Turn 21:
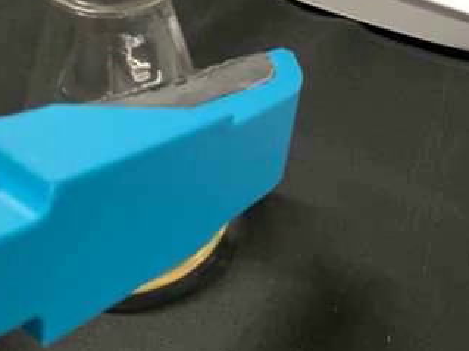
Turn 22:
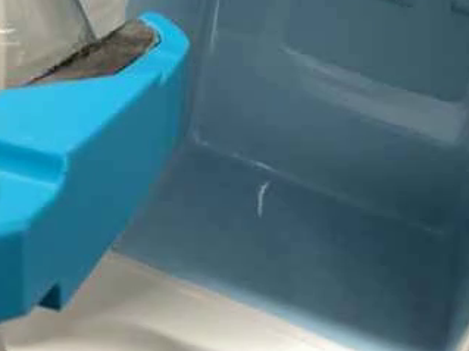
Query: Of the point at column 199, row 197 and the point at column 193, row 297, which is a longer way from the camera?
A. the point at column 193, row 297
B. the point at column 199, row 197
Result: B
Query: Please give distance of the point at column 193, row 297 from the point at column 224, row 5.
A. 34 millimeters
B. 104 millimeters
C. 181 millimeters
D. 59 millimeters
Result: C
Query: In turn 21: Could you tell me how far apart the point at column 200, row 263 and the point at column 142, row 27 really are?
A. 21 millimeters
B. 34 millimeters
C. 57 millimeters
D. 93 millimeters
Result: D
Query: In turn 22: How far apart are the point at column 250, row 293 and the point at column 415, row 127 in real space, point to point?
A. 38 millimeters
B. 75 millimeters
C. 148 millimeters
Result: C
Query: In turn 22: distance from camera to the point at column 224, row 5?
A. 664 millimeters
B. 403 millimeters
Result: B
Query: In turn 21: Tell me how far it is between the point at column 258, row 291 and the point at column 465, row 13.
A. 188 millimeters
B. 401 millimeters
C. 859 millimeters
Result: A
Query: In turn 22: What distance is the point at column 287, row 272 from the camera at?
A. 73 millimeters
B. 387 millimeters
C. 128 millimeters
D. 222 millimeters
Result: B
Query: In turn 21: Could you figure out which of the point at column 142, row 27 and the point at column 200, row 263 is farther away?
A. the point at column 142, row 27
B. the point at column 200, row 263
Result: B
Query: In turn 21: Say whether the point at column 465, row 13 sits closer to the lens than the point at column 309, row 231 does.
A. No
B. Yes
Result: A
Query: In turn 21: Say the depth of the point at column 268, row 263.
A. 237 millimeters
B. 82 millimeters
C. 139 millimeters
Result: A
